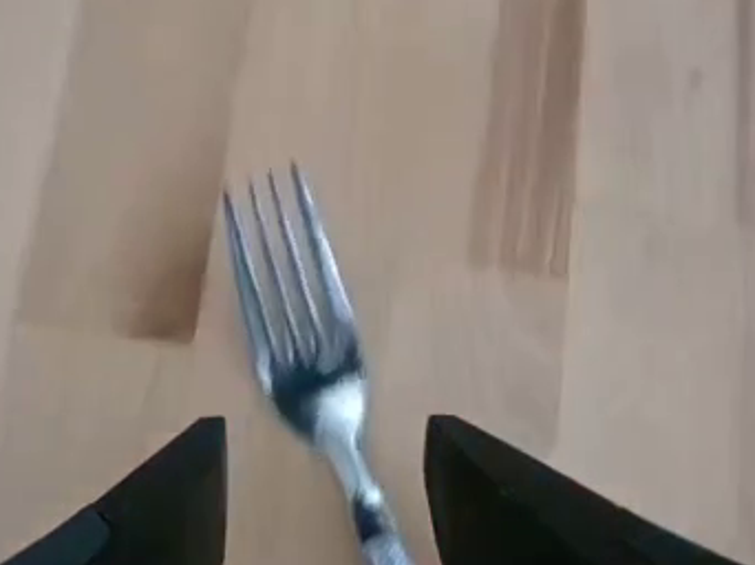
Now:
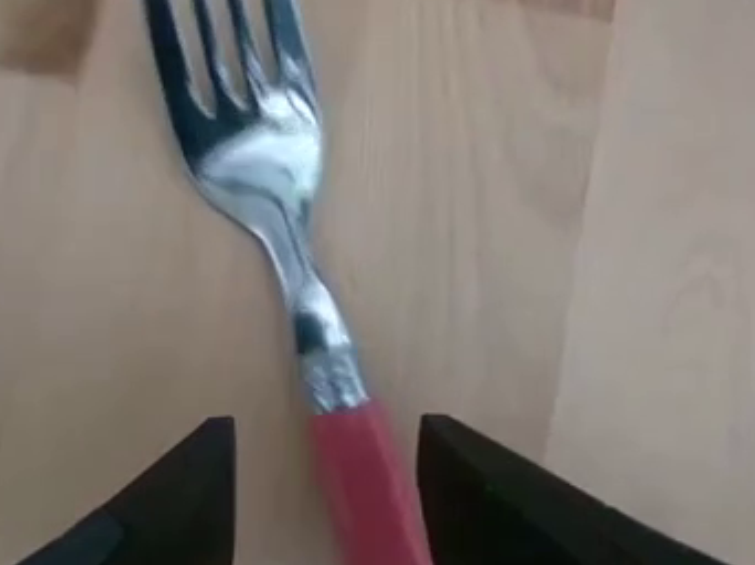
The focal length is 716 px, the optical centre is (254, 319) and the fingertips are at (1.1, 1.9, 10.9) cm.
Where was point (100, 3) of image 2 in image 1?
[203, 286]
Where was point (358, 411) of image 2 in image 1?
out of view
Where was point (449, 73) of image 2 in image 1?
[453, 325]
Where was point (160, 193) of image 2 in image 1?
[250, 422]
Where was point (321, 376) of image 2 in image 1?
[378, 553]
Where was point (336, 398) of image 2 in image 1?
out of view
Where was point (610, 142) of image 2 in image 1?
[571, 366]
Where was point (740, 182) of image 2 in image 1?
[669, 390]
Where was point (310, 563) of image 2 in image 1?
out of view
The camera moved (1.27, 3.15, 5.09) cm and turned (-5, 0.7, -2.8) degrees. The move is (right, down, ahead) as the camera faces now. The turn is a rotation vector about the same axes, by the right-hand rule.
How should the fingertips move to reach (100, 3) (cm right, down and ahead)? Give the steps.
Match in image 1: (203, 286)
Lens distortion: small
Corrected for the turn = (203, 286) rotated by (5, -0.7, 2.8) degrees = (197, 220)
Shift in y = 220 − 3 = 217 px
Pixels from centre = 220 − 319 = -99 px
Depth = (focal length × move down − pixels from centre × move ahead) ÷ shift = (716 × 3.15 − (-99) × 5.09) ÷ 217 = (2255.4 − (-503.91)) ÷ 217 = 2759.31 ÷ 217 = 12.7 cm
Right of the camera = (x − centre x) × depth ÷ focal length = (100 − 254) × 12.7 ÷ 716 = -2.7 cm
Down from the camera = (y − centre y) × depth ÷ focal length = (3 − 319) × 12.7 ÷ 716 = -5.6 cm
Offset = (right, down, depth) − fingertips = (-2.7, -5.6, 12.7) − (1.1, 1.9, 10.9) = (-3.8, -7.5, 1.8) cm
Would closing now pinch that exact spot? no
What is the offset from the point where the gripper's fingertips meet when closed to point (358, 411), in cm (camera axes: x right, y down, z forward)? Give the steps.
Match in image 1: out of view, so can't triangulate
Depth by eye ≈ 11.5 cm
Right of the camera = (x − centre x) × depth ÷ focal length = (358 − 254) × 11.5 ÷ 716 = 1.7 cm
Down from the camera = (y − centre y) × depth ÷ focal length = (411 − 319) × 11.5 ÷ 716 = 1.5 cm
Offset = (right, down, depth) − fingertips = (1.7, 1.5, 11.5) − (1.1, 1.9, 10.9) = (0.6, -0.4, 0.6) cm
Would closing now pinch that exact spot? maybe
